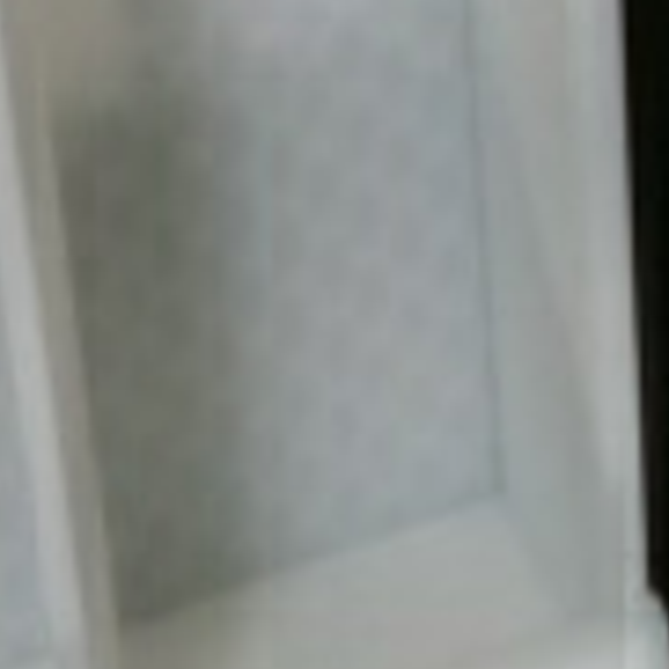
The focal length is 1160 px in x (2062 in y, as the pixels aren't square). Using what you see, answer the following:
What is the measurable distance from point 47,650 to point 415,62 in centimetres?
7.1

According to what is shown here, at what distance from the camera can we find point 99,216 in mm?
161

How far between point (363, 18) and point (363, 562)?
0.04 metres

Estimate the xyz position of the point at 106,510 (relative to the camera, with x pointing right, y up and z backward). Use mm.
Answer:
(-33, -14, -167)

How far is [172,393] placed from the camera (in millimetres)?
166

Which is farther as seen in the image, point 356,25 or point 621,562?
point 356,25

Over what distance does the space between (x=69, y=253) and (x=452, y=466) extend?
5.9 cm

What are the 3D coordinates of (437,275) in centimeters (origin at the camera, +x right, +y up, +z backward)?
(1.5, 0.5, -17.1)

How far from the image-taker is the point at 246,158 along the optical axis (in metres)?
0.16

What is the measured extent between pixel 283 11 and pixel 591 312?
0.05 meters

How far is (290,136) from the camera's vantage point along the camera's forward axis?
164 mm

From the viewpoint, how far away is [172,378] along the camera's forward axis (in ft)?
0.54

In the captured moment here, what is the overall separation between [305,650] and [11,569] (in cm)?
4.4

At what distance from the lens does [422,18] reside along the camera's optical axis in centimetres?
16.5

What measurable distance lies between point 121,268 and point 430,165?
0.145ft

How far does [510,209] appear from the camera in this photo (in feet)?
0.52

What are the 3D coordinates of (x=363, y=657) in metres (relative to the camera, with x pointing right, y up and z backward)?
(0.004, -0.024, -0.156)

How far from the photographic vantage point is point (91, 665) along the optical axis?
12.9 centimetres

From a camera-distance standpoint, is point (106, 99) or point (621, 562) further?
point (106, 99)

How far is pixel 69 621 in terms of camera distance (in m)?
0.13
